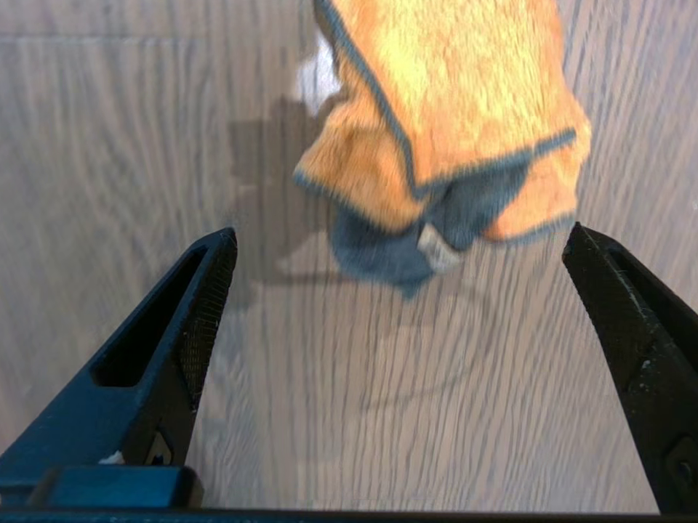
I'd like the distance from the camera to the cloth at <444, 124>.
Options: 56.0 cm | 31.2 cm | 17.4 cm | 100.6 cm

17.4 cm

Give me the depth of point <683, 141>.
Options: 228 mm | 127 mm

228 mm

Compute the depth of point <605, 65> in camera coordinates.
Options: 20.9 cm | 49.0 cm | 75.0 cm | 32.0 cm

20.9 cm

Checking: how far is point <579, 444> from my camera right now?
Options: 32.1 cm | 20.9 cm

32.1 cm

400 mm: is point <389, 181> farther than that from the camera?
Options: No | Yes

No

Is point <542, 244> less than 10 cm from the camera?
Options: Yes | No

No

